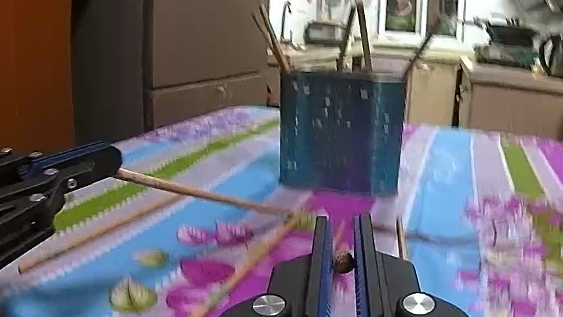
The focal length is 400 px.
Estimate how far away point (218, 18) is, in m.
1.129
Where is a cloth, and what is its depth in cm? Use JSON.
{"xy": [527, 230], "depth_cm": 37.1}
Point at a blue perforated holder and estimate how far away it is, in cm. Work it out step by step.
Location: (339, 119)
Endpoints: (280, 129), (402, 135)
Span in pixels = √((402 − 280)² + (135 − 129)²) = 122 px
Real span ≈ 14.4 cm
Depth = focal length × real span ÷ span in pixels = 400 × 14.4 ÷ 122 = 47.2 cm
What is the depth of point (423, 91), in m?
3.094
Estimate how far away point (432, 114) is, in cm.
310.6
